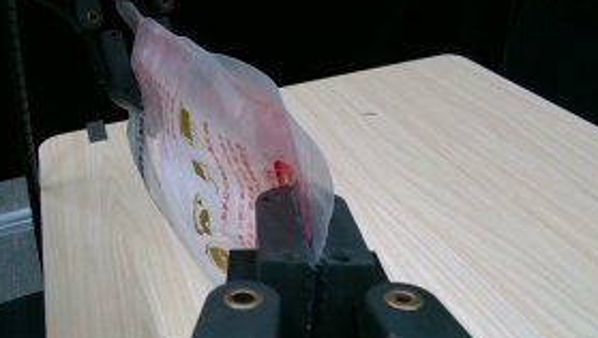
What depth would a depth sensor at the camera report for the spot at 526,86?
~150.4 centimeters
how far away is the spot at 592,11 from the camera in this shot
~136.6 centimeters
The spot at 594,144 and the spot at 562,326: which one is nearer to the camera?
the spot at 562,326
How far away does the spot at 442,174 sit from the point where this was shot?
~47.8 centimeters
